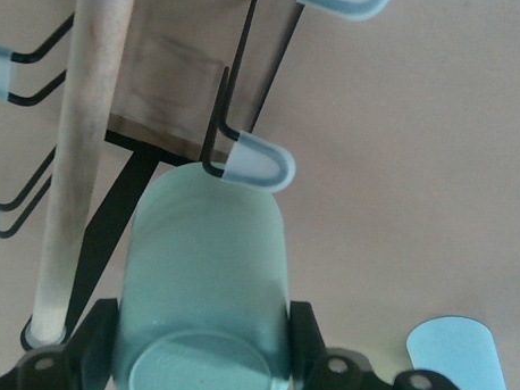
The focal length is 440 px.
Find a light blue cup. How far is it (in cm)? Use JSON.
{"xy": [201, 348], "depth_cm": 12.6}
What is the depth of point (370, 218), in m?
0.348
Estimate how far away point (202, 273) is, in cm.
13.9
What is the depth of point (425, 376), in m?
0.105
